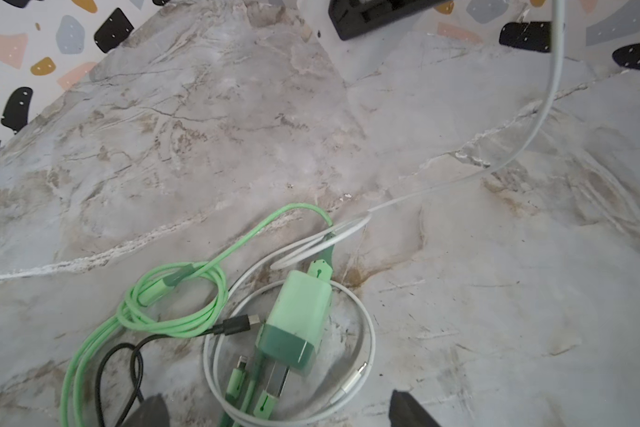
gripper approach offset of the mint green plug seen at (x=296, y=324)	58 mm
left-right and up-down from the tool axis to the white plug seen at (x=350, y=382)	right by 37 mm, down by 54 mm
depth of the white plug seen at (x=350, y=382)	166 mm
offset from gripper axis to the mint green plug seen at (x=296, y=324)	right by 8 mm, down by 22 mm
